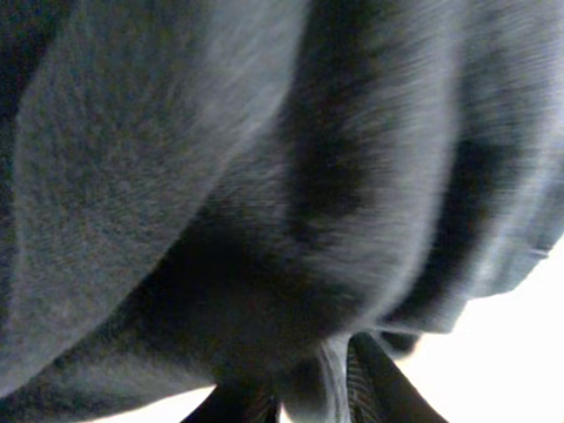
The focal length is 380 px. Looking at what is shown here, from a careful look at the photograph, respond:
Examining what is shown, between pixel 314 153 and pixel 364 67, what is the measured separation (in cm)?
2.3

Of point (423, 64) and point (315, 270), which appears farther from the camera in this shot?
point (315, 270)

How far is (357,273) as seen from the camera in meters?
0.102

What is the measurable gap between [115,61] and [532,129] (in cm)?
9.9

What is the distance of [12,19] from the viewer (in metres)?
0.076

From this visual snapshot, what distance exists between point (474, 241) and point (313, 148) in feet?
0.191

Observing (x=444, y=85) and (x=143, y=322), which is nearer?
(x=444, y=85)

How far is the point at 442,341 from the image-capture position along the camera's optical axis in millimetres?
147

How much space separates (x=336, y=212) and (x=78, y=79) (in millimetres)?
63

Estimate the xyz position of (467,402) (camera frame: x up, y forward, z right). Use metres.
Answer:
(-0.093, 0.178, 0.090)

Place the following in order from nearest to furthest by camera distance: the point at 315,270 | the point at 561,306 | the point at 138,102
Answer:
1. the point at 138,102
2. the point at 315,270
3. the point at 561,306

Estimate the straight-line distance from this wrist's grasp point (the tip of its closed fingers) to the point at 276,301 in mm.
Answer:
18

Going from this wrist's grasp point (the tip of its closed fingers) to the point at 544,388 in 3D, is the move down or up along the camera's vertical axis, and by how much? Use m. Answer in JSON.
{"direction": "down", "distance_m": 0.053}

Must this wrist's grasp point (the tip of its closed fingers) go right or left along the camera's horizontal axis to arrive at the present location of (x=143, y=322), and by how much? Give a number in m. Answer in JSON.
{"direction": "left", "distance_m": 0.046}

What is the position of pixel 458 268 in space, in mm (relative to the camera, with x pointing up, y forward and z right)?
(-18, 115, 55)

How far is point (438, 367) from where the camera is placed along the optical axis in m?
0.157

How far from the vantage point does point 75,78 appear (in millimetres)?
79

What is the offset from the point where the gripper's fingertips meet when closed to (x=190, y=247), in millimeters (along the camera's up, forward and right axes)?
(25, 11, -32)

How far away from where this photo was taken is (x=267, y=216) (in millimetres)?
98

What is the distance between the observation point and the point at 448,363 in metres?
0.157

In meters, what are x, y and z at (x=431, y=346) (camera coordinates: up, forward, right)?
(-0.054, 0.148, 0.060)

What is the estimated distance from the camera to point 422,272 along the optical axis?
0.117 m

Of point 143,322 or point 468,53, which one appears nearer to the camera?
point 468,53

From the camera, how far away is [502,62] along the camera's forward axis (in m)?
0.086

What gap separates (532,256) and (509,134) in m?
0.053

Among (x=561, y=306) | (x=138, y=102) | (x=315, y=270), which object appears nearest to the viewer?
(x=138, y=102)

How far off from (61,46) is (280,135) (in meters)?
0.046
